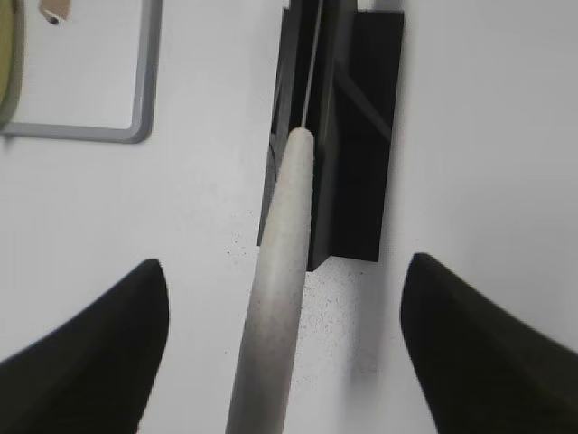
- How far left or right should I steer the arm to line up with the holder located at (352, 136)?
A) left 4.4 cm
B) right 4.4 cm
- B
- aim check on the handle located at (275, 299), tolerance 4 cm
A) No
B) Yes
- B
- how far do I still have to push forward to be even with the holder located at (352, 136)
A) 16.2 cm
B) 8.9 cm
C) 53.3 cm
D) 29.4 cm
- A
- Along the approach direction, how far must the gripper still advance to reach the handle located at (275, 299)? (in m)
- 0.020 m
